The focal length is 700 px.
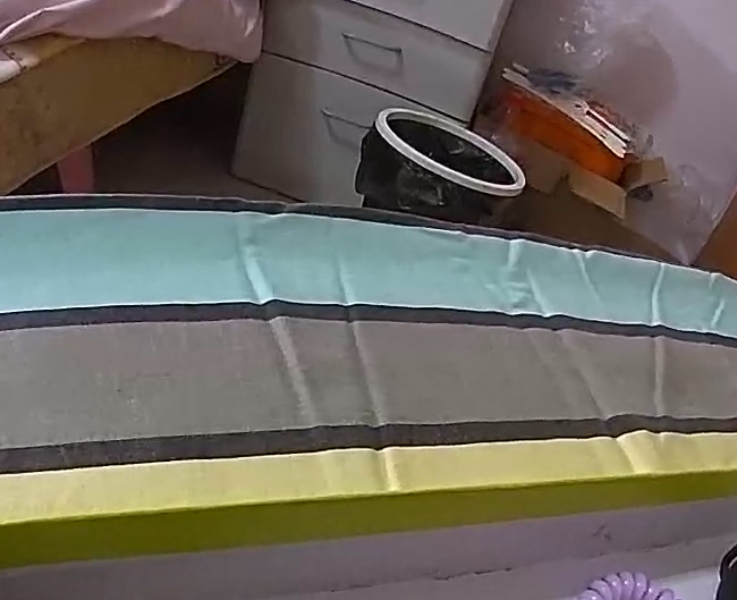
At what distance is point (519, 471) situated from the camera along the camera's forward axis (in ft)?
0.665

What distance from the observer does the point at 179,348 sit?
19.3 centimetres

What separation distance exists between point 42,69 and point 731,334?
71.8 cm

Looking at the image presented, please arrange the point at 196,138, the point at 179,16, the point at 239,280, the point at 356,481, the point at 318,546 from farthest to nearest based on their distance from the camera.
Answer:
the point at 196,138
the point at 179,16
the point at 239,280
the point at 356,481
the point at 318,546

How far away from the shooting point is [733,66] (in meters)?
1.371

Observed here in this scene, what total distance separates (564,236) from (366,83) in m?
0.542

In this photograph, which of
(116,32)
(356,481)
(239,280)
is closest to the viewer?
(356,481)

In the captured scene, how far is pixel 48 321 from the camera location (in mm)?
186

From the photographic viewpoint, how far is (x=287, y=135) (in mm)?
1274

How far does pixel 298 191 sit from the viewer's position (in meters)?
1.330

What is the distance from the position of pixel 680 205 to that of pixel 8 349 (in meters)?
1.660

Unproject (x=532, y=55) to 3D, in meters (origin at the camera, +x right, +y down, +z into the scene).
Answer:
(0.373, -0.548, 1.444)

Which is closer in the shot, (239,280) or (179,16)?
(239,280)

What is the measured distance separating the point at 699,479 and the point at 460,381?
0.269 feet

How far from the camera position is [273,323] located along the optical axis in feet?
0.702

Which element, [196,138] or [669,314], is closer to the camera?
[669,314]

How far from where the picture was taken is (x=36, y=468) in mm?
148

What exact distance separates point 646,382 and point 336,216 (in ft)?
0.455

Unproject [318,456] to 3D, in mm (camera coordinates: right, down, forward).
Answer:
(-13, 41, 179)

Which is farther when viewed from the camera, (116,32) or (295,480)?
(116,32)

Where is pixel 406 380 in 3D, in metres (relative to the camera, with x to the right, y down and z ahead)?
(0.012, 0.024, 0.215)

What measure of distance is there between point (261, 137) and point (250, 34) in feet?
0.834

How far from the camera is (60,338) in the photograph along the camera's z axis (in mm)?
182
